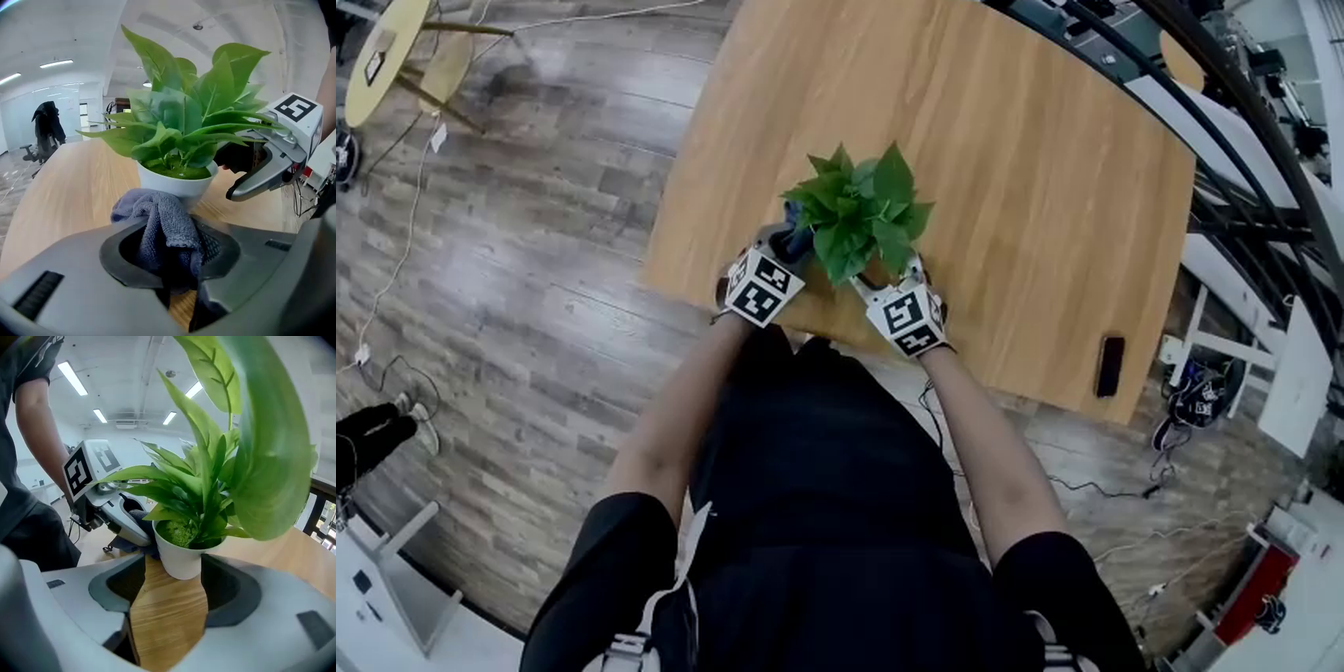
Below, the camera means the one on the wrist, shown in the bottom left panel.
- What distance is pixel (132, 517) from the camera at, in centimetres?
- Maybe 16.4cm.
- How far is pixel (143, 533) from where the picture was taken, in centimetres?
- 16.0cm, roughly.
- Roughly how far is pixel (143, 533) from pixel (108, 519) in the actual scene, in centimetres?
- It's about 6.1cm.
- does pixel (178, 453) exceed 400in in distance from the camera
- no
